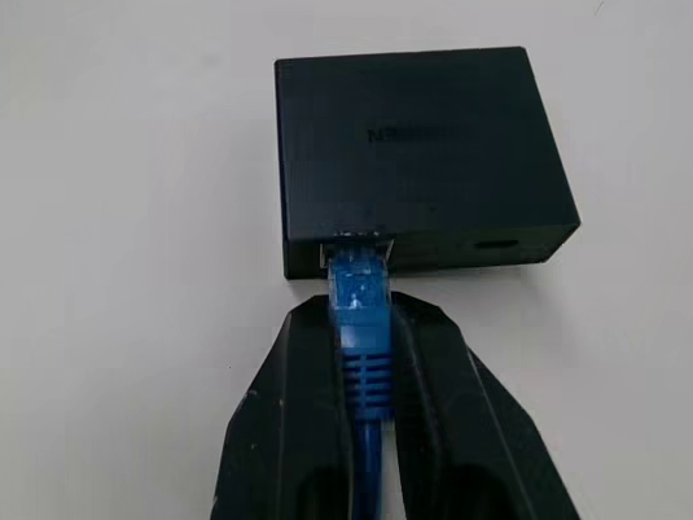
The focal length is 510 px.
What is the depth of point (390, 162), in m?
0.094
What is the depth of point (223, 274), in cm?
10.8
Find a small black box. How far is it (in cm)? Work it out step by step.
Pixel: (421, 154)
Endpoints: (280, 169), (557, 155)
Apparent size = √((557 − 280)² + (169 − 155)²) = 277 px
True size ≈ 5.1 cm
Depth = focal length × true size ÷ apparent size = 510 × 5.1 ÷ 277 = 9.4 cm
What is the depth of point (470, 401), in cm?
6.4
